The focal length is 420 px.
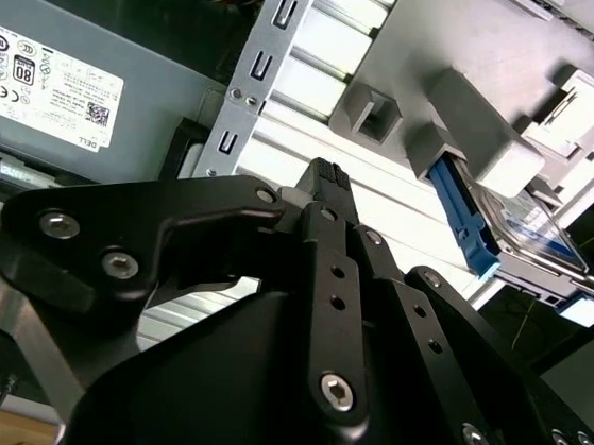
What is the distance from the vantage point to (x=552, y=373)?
1.82 m

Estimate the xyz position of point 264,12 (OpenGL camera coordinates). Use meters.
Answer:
(-0.012, 0.079, -0.155)

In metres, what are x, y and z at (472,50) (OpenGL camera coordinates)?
(0.135, 0.133, -0.318)

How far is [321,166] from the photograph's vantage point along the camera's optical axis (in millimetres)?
160

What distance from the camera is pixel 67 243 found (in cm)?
7.1

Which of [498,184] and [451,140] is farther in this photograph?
[451,140]

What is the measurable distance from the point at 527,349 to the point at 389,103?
1.81 m

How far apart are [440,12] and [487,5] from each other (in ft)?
0.11

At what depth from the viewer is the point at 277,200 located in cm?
11.9

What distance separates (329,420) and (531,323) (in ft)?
6.22

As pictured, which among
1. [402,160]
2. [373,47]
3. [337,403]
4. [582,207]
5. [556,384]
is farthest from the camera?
[556,384]

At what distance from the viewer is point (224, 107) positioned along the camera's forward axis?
0.18m

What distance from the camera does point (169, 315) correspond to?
0.51 m

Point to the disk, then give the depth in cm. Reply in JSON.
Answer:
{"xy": [523, 240], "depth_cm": 26.2}

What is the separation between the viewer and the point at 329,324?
0.08m

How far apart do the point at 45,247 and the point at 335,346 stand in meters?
0.05

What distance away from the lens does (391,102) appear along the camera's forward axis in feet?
1.08

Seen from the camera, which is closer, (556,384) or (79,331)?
(79,331)
